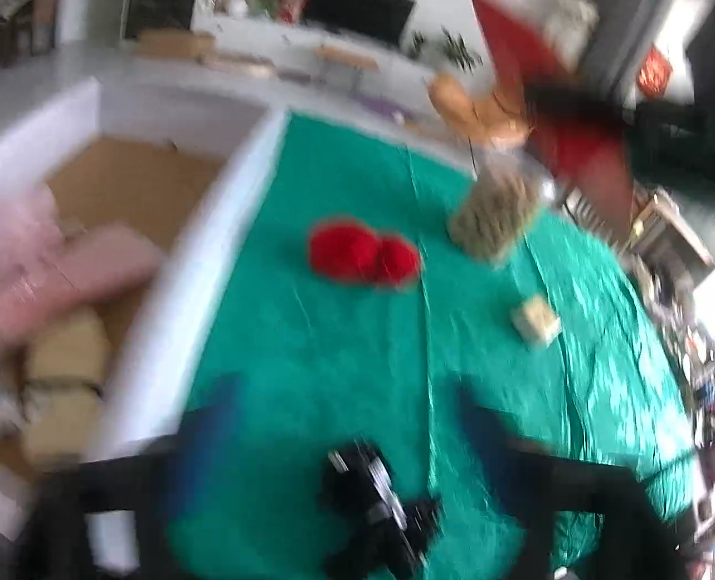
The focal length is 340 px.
Input: Determine the distance from the point at (426, 40) to the point at (241, 3). Use millimeters.
Output: 1586 mm
Input: Is it the case that the point at (217, 196) is closer to the camera than the point at (426, 40)? (Y/N)
Output: Y
Input: Find which of the point at (320, 257) and the point at (241, 3) lies farther from the camera.
Output: The point at (241, 3)
Input: Measure the straight-line distance from the point at (217, 196) to the point at (207, 190). Use millimeters.
Output: 164 mm
Input: Does the gap between the lens and the point at (334, 519) exceed 290 mm? (Y/N)
Output: N
Input: So how far away from us is the point at (538, 227) in this picture? Use millimeters.
Output: 644 mm
Input: What's the distance between the point at (538, 227) and the point at (334, 519)? Use millimeters.
Output: 659 mm
Input: What is the depth value of the point at (207, 190)? Use millimeters.
Output: 367 mm
